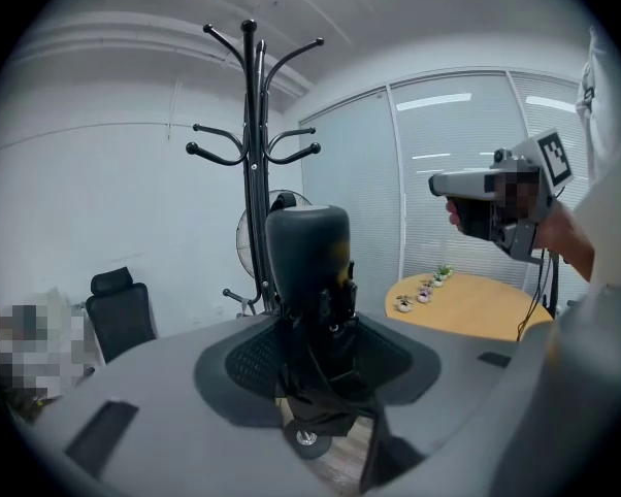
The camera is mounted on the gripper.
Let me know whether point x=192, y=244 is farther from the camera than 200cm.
no
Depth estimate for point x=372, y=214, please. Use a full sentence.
The estimated depth of point x=372, y=214 from the camera is 133cm.
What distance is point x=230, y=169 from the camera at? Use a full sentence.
The photo places point x=230, y=169 at a depth of 137cm.
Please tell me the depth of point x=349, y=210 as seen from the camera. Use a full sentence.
From the viewpoint of this photo, point x=349, y=210 is 147cm away.
